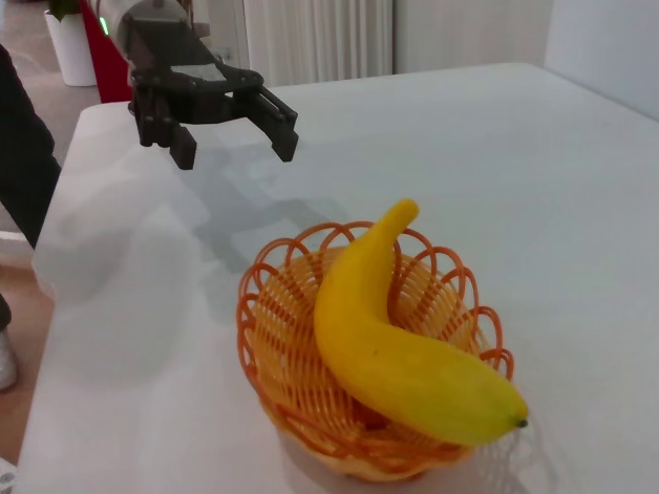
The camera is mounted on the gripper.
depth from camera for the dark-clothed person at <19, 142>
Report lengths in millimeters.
1240 millimeters.
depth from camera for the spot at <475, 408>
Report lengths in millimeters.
227 millimeters.
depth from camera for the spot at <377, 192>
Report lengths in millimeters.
530 millimeters.
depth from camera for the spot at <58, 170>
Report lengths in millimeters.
1334 millimeters.
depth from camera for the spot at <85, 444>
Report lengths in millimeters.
304 millimeters.
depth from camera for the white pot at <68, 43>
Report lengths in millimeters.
3333 millimeters.
